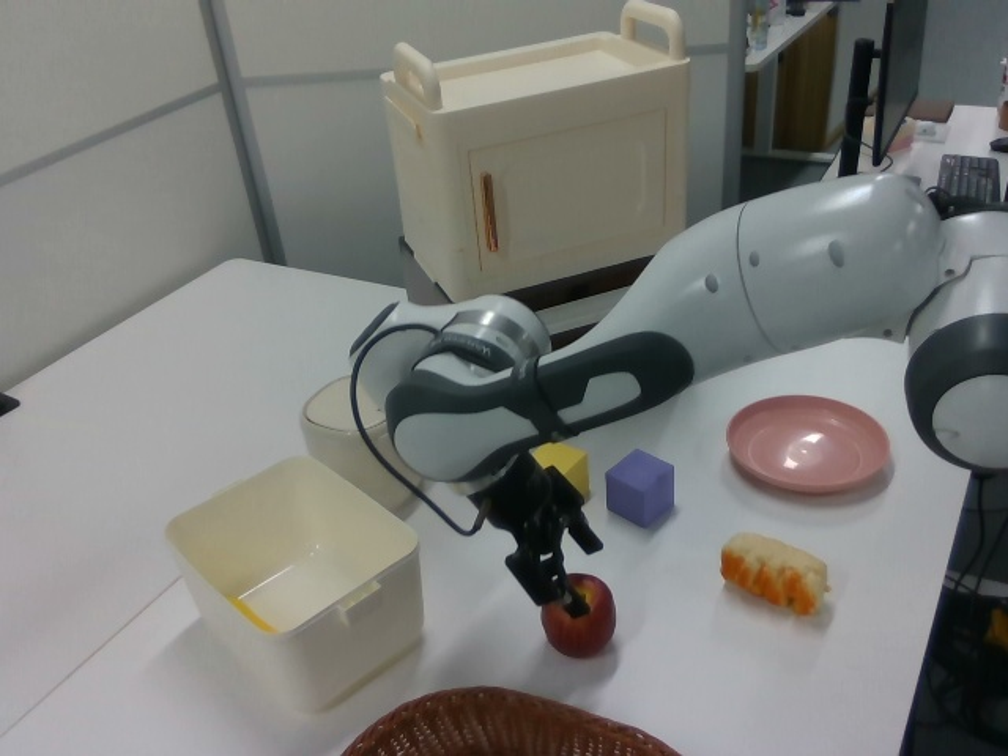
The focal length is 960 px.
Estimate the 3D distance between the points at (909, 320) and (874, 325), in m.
0.04
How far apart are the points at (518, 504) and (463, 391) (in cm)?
21.2
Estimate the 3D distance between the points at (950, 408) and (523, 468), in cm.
41.9
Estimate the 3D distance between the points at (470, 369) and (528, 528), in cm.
22.6
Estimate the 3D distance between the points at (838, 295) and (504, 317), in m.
0.28
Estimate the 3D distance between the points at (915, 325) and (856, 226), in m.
0.08
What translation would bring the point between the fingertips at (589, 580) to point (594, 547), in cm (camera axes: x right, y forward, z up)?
0.8, 3.3, 2.8
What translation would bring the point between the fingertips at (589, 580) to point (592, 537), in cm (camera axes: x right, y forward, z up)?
0.6, 2.6, 3.9
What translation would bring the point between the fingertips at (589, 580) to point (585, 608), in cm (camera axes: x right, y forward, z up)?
-0.9, -4.7, -1.8
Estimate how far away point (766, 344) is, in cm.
65.2
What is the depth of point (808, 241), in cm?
60.6
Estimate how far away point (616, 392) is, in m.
0.67
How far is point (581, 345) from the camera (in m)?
0.68
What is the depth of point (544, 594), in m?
0.90
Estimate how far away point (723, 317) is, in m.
0.64
